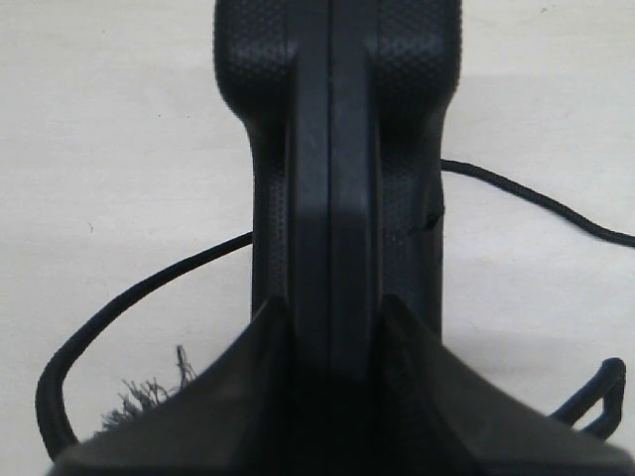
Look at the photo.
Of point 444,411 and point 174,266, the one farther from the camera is point 174,266.
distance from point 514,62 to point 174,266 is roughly 26.1 centimetres
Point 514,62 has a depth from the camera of 32.0 centimetres.
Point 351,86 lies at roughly 10.8 centimetres from the camera.
